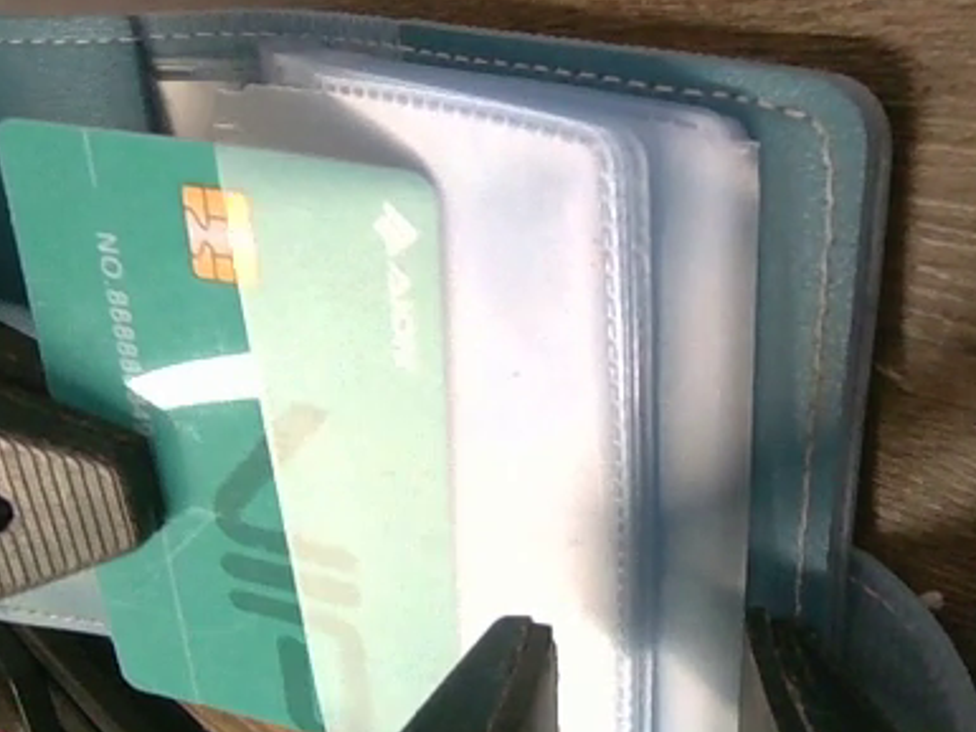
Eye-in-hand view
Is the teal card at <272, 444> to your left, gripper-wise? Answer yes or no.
Yes.
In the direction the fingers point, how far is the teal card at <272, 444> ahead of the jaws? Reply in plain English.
Measured along the approach axis, the fingertips are short of the teal card at <272, 444> by 1.1 in.
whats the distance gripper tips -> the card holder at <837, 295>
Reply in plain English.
From the end effector fingertips to the card holder at <837, 295> it is 1.7 in.
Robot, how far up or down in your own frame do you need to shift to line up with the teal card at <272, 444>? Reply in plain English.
Seen from the wrist camera, the teal card at <272, 444> sits off the gripper axis vertically, at 0.3 in up.
